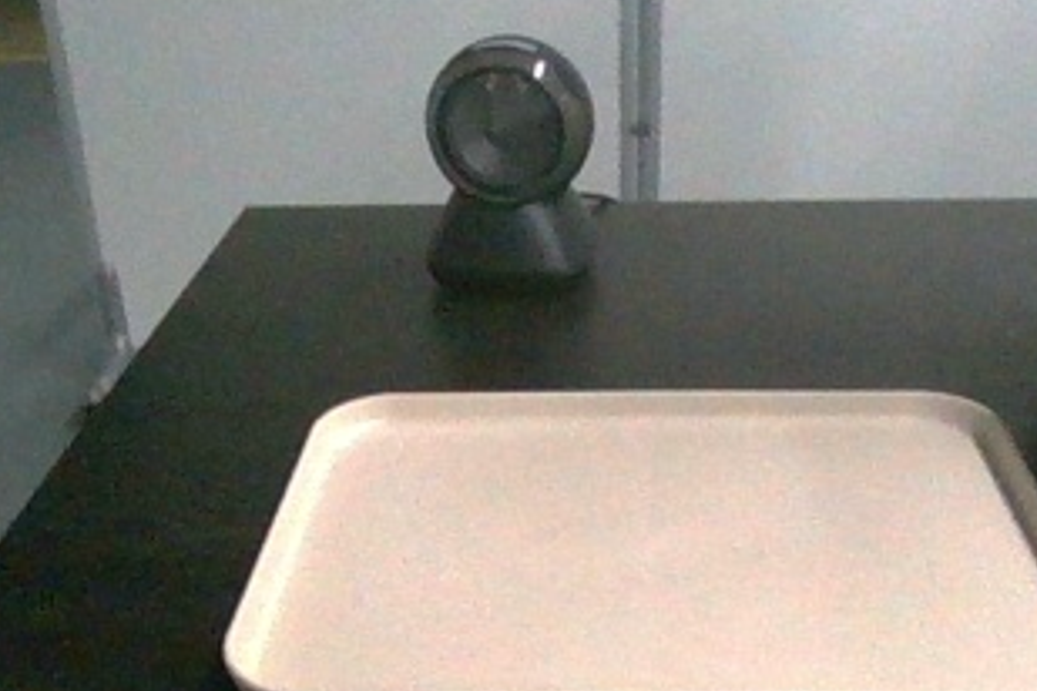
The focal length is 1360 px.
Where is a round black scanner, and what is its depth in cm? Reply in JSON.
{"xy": [515, 159], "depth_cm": 74.3}
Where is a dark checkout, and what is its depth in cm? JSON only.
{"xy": [142, 642], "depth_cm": 48.4}
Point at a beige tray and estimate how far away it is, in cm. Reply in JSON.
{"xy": [679, 548], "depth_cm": 52.8}
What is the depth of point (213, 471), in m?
0.60
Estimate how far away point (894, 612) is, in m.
0.48
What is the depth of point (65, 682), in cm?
46.4
